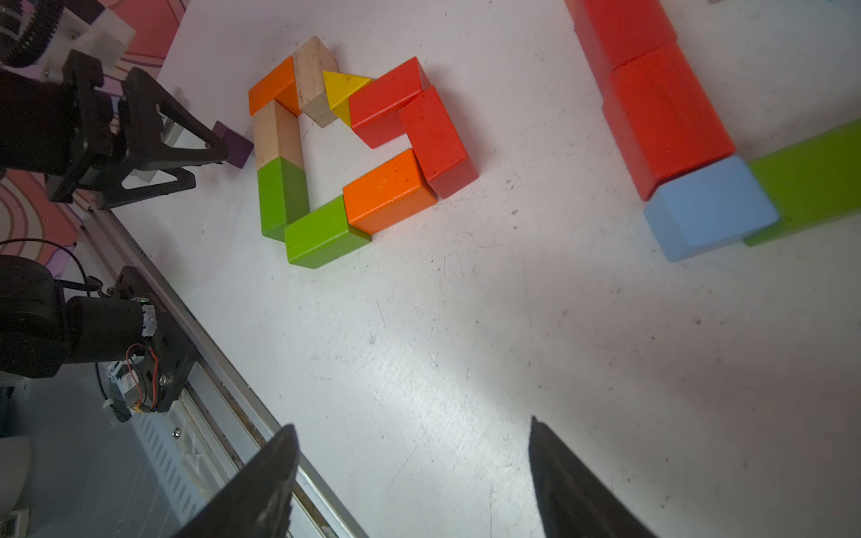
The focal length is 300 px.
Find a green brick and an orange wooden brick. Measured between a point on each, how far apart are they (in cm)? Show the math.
Green brick: pixel (321, 236), depth ≈ 22.9 cm
Orange wooden brick: pixel (390, 193), depth ≈ 20.7 cm
Gap in the image plane ≈ 6.0 cm
Depth gap = 22.9 - 20.7 = 2.2 cm
Straight-line distance = √(gap in the image plane² + depth gap²) = √(6.0² + 2.2²) = 6.4 cm
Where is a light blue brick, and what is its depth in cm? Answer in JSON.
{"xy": [713, 206], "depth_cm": 12.8}
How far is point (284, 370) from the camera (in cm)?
25.5
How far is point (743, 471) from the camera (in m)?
0.133
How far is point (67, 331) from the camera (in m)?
0.282
